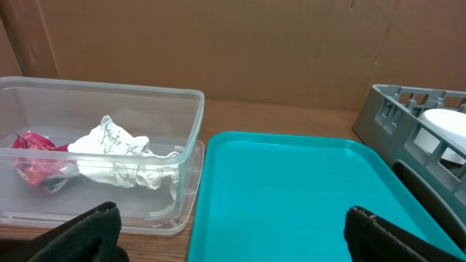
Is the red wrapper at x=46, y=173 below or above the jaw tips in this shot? Above.
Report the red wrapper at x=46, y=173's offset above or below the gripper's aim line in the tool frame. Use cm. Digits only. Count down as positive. 9.6
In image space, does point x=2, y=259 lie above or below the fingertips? Below.
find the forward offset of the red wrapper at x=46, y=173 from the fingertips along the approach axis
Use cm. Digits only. 15.8
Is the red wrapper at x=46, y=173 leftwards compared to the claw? Yes.
